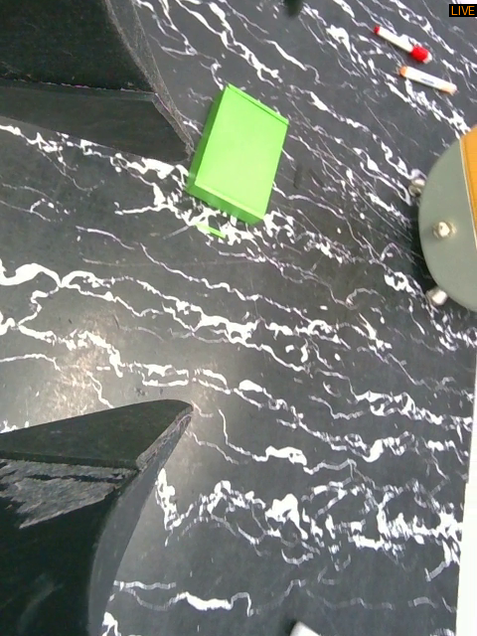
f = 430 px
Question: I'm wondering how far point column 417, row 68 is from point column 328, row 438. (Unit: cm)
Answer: 57.7 centimeters

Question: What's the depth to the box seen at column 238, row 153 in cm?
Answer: 44.0 centimeters

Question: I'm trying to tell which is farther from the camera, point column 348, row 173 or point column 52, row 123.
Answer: point column 348, row 173

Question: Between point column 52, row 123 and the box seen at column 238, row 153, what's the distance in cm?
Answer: 34.8 centimeters

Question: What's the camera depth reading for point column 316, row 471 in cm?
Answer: 47.2 centimeters

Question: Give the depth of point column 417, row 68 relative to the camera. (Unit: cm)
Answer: 65.1 centimeters

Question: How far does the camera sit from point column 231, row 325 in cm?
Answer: 44.2 centimeters

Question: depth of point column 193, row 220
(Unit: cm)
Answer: 43.4 centimeters

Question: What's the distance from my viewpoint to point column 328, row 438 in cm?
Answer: 48.5 centimeters

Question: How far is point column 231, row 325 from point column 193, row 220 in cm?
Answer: 11.4 centimeters

